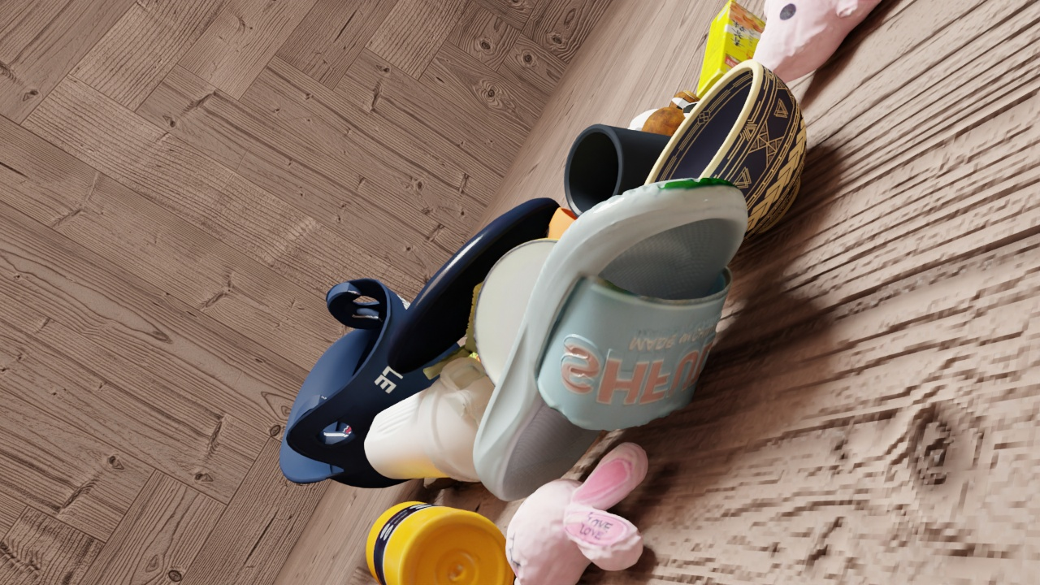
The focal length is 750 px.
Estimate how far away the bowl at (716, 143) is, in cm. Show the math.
Opposite edges: (753, 59), (681, 178)
Real size across the view ≈ 7.9 cm
Size in pixels = sqrt((753 - 681)^2 + (178 - 59)^2) = 139 px
Depth = focal length * real size / size in pixels = 750 * 7.9 / 139 = 42.6 cm
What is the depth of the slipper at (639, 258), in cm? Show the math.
Opposite edges: (717, 178), (480, 482)
Real size across the view ≈ 20.0 cm
Size in pixels = sqrt((717 - 480)^2 + (482 - 178)^2) = 385 px
Depth = focal length * real size / size in pixels = 750 * 20.0 / 385 = 39.0 cm
